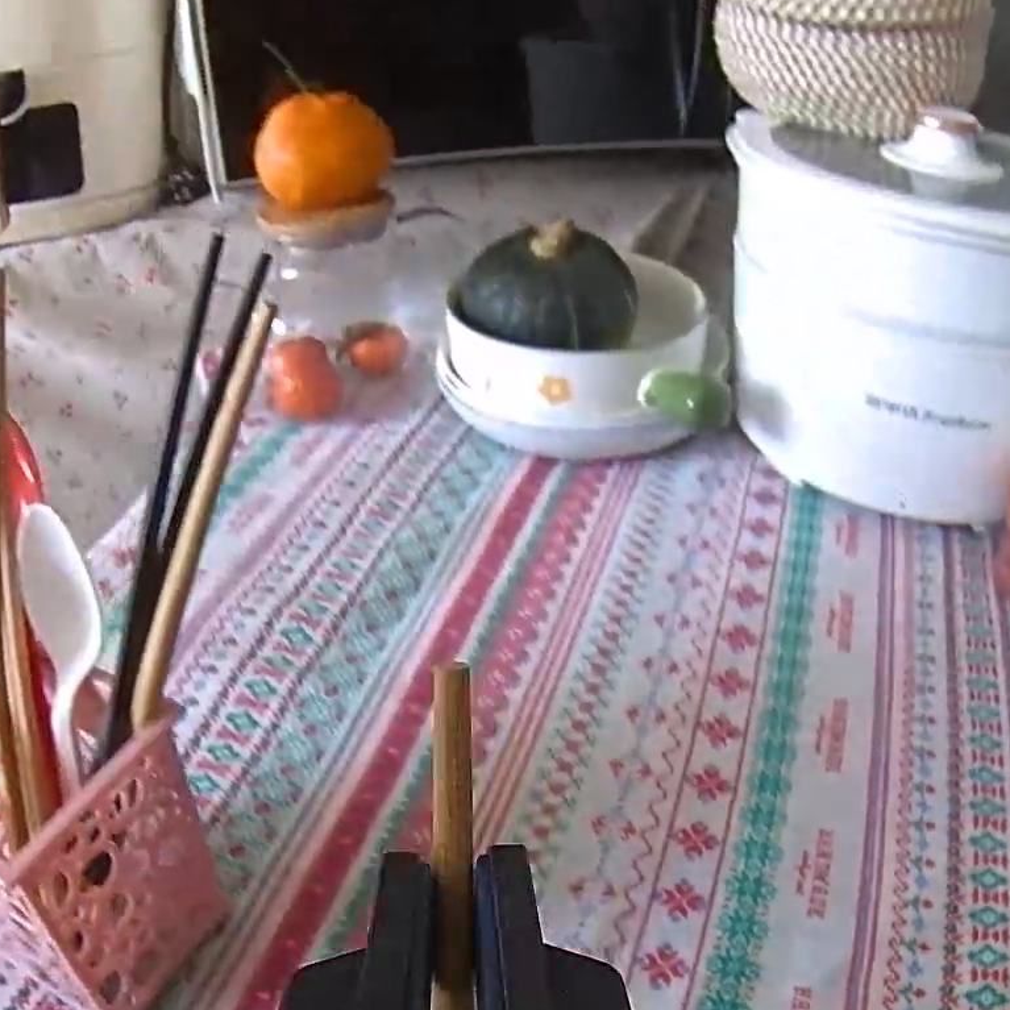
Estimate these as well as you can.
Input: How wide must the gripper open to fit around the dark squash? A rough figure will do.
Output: 0.10 m.
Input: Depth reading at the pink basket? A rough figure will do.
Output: 0.27 m.
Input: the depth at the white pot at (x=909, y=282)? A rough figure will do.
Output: 0.40 m.
